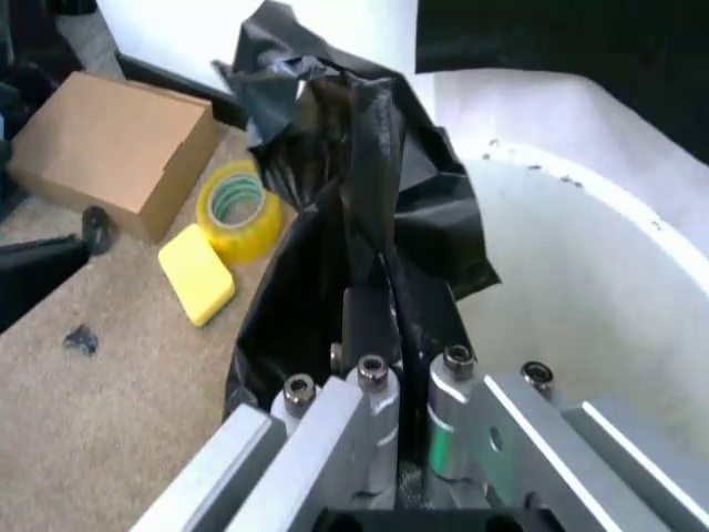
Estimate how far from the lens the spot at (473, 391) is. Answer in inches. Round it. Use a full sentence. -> From the lens, the spot at (473, 391) is about 3 inches away.
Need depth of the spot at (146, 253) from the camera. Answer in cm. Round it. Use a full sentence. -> From the viewpoint of this photo, the spot at (146, 253) is 55 centimeters away.
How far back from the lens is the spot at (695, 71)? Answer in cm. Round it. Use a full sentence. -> The spot at (695, 71) appears at a camera distance of 27 centimeters.
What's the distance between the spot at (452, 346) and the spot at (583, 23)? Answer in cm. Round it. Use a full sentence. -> Between the spot at (452, 346) and the spot at (583, 23), the distance is 32 centimeters.
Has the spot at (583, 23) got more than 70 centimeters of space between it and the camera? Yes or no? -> No
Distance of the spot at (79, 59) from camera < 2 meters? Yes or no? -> Yes
